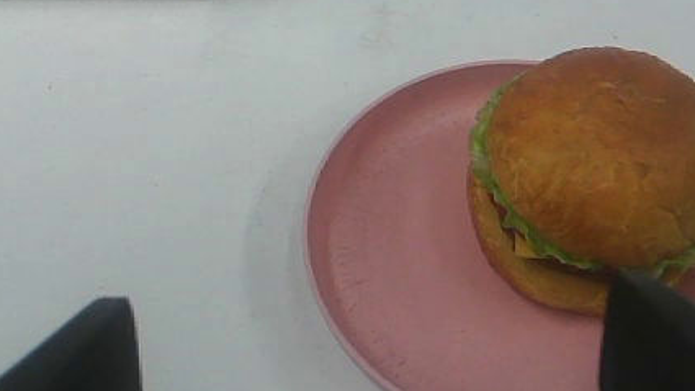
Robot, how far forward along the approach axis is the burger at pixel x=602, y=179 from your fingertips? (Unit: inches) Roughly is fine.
8 inches
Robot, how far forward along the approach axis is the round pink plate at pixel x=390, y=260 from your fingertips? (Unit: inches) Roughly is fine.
10 inches
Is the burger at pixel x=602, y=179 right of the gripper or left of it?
right
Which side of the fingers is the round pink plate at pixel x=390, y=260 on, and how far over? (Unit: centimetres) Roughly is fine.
2 centimetres right
